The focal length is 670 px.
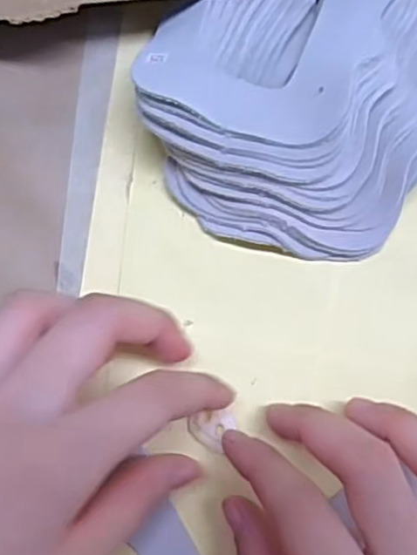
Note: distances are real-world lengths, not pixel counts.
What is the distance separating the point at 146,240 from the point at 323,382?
0.088m

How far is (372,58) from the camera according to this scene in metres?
0.234

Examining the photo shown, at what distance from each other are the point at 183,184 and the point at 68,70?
0.203 ft

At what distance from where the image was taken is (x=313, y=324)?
0.858 feet

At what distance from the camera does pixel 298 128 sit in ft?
0.754

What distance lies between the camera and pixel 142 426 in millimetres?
201

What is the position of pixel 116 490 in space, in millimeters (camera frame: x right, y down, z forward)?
(-31, 71, 214)

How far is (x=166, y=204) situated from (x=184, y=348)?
0.057 meters

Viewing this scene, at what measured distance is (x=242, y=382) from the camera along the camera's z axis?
0.849 ft

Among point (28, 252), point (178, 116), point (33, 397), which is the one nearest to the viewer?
point (33, 397)

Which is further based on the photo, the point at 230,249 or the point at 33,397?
the point at 230,249

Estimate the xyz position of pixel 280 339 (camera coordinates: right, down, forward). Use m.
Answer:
(0.028, 0.025, 0.261)

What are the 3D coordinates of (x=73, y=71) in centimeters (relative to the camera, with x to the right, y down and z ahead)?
(-5.1, -7.6, 25.9)

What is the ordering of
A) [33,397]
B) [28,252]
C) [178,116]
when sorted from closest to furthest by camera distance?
1. [33,397]
2. [178,116]
3. [28,252]

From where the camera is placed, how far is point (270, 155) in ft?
0.761

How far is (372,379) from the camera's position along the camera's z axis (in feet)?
0.851

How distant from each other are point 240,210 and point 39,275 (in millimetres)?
80

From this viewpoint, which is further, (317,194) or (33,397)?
(317,194)

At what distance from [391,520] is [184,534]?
0.281 feet

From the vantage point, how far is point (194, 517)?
25.1cm

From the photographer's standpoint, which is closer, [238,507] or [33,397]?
[33,397]

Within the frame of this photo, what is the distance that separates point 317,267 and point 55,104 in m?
0.117

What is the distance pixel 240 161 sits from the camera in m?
0.235
